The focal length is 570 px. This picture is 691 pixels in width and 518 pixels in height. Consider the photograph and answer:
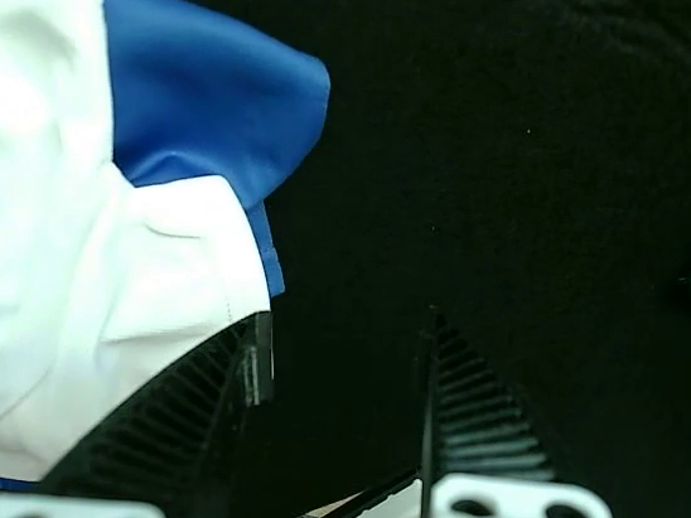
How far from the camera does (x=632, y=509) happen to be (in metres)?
0.299

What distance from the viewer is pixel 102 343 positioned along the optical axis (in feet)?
0.574

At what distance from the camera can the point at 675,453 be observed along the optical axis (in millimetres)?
285

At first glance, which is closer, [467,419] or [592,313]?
[467,419]

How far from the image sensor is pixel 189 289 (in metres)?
0.175

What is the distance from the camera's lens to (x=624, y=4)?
192mm

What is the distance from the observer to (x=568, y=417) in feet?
0.890

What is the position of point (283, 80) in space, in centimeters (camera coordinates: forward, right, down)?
(16.2, -1.8, -5.1)

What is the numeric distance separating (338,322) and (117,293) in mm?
97

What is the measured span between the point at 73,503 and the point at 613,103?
20.5 centimetres

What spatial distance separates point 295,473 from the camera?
0.910 feet

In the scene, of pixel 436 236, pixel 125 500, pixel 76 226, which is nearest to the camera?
pixel 125 500

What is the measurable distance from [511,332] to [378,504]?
0.352ft

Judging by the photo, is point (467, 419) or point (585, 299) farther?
point (585, 299)

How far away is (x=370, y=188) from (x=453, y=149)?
0.033m

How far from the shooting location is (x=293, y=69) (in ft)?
0.529

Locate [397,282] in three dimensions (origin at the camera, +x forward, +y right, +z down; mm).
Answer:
(235, 21, 10)
